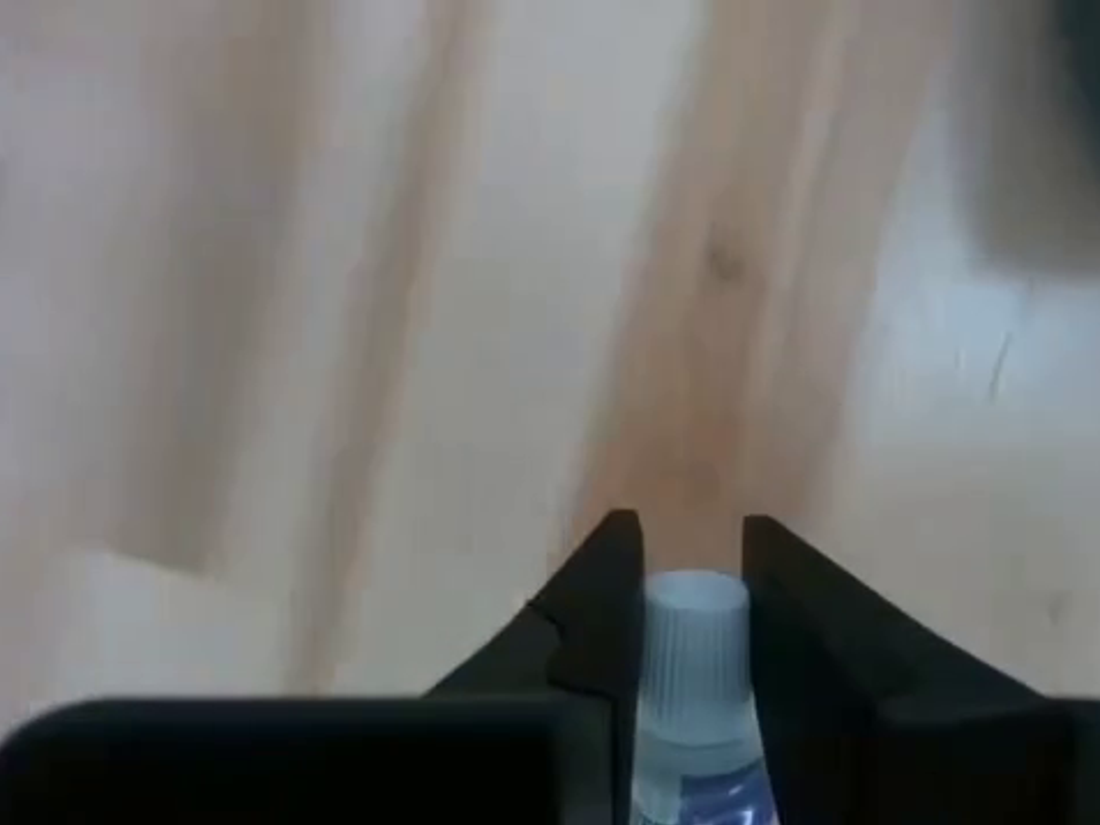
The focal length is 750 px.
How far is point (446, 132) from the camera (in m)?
0.131
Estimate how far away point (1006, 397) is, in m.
0.126
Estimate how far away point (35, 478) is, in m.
0.147
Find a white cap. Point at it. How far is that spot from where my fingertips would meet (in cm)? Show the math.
Where the fingertips would meet: pixel (693, 549), depth ≈ 10.9 cm
White cap: pixel (695, 713), depth ≈ 9.3 cm
Forward = object depth − fingertip depth = 9.3 − 10.9 = -1.6 cm
Right of the fingertips ≈ -0.1 cm
Down from the fingertips ≈ 1.8 cm
Distance = √(forward² + right² + down²) = √((-1.6)² + (-0.1)² + 1.8²) = 2.4 cm
